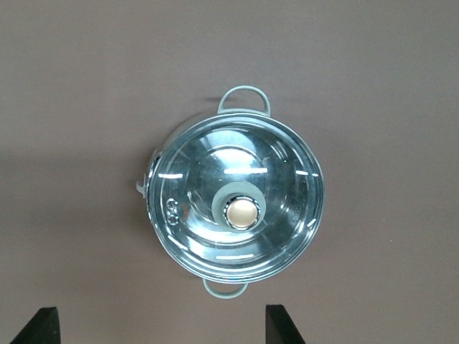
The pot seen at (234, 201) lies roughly 287 mm from the fingertips.
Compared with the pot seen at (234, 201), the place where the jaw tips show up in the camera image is lower.
